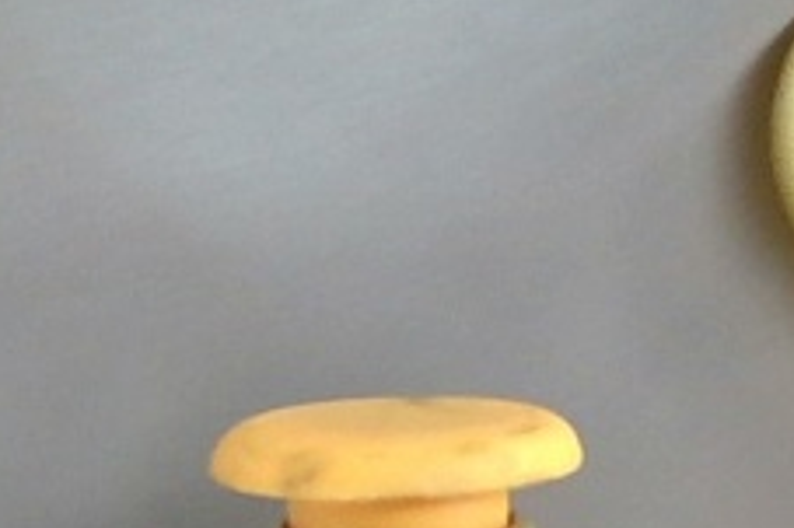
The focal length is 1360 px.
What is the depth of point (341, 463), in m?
0.129
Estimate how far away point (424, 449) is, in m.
0.130
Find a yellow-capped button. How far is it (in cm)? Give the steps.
Position in the image: (379, 480)
Endpoints: (229, 486), (568, 473)
Size in the image = √((568 − 229)² + (486 − 473)²) = 339 px
Real size ≈ 3.4 cm
Depth = focal length × real size / size in the image = 1360 × 3.4 / 339 = 13.6 cm
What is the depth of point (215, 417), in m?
0.297
